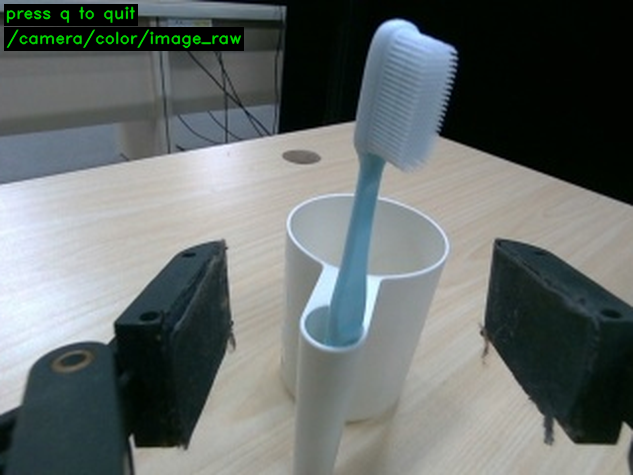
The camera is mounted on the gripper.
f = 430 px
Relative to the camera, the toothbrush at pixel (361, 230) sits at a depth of 114 mm.
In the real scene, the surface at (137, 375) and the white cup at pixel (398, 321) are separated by 131 mm, point to point.
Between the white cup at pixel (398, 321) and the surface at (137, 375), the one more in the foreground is the surface at (137, 375).
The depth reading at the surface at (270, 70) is 1827 mm.
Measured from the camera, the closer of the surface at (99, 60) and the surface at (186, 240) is the surface at (186, 240).
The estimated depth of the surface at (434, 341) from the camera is 277 mm.
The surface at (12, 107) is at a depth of 1313 mm.
